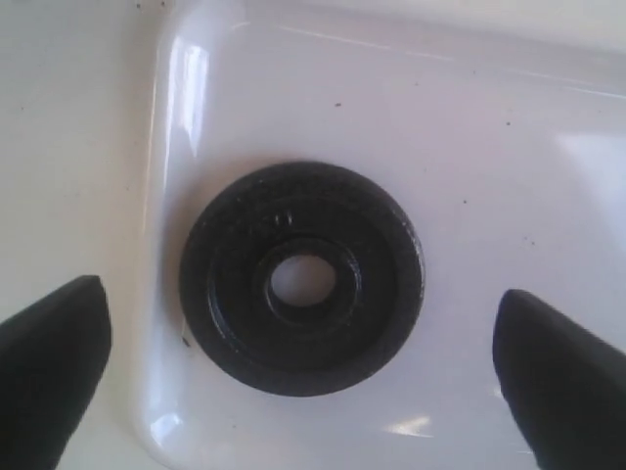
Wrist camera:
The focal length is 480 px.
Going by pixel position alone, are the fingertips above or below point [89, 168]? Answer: Below
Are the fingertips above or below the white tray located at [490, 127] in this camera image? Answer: Below
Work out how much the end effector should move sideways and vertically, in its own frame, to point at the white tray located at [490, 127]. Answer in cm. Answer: 6.9 cm right; 3.8 cm up
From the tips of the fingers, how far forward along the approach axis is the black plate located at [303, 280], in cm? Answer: About 6.5 cm
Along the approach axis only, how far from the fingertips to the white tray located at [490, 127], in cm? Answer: About 8.0 cm
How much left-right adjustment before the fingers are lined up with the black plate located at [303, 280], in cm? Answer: 0.2 cm left
